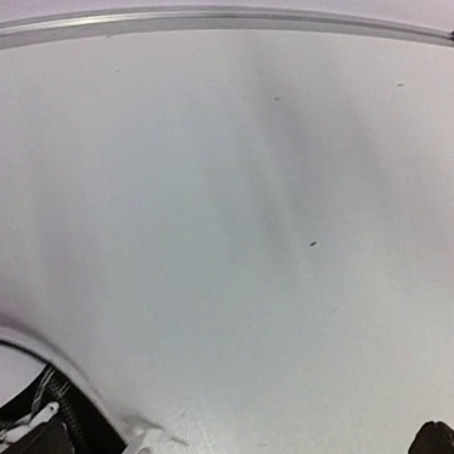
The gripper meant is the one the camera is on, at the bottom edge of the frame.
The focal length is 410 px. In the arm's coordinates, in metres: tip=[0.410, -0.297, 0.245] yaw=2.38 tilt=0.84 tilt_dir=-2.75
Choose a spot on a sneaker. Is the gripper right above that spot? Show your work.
Sneaker: pixel (17, 385)
Where the gripper would land: (121, 388)
Error right in the picture ≈ -0.083 m
Error up in the picture ≈ -0.003 m
Picture right, in the arm's axes = (cos(yaw), sin(yaw)) = (cos(2.38), sin(2.38)) = (-0.724, 0.690)
Picture up, in the arm's axes = (-sin(yaw), cos(yaw)) = (-0.690, -0.724)
Move = error right × picture right + error up × picture up = -0.083 × (-0.724, 0.690) + (-0.003) × (-0.690, -0.724) = (0.062, -0.055) m
Goal = tip + move = (0.410, -0.297) + (0.062, -0.055) = (0.472, -0.352) m
Distance to move = √(0.062² + (-0.055)²) = 0.083 m
Lined up (within 0.02 m)? 0.083 ≥ 0.02, so no
